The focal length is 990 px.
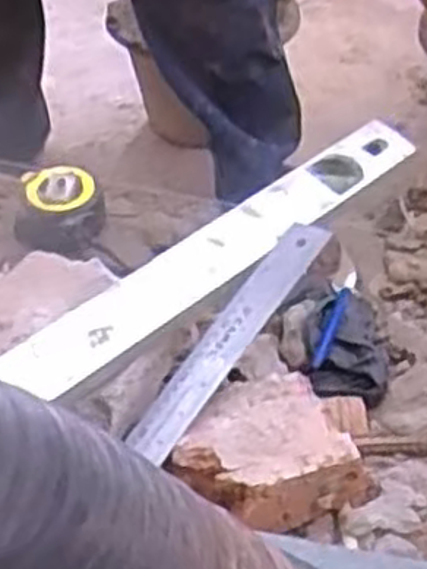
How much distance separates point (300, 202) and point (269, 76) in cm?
44.4

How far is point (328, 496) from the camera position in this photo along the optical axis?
655 mm

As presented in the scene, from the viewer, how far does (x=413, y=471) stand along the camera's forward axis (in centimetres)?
72.0

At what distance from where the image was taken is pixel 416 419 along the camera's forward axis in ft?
2.49

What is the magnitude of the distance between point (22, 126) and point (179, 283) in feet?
3.09

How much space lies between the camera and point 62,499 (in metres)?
0.31

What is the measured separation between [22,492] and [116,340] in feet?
1.26

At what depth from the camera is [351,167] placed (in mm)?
836

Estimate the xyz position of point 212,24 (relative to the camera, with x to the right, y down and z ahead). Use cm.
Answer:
(0.0, -29.0, 116.9)

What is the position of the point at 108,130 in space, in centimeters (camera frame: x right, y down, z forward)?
(-18.4, -26.7, 180.7)

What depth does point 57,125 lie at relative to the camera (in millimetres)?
1881

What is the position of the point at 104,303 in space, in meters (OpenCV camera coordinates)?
(-0.076, 0.014, 0.699)

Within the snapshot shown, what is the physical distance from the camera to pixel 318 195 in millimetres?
810

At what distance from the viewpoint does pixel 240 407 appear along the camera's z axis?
0.69 m

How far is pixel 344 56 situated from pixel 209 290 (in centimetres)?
106.9

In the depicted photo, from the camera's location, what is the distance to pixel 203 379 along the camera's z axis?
2.245 feet

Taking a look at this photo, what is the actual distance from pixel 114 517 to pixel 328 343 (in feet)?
1.56
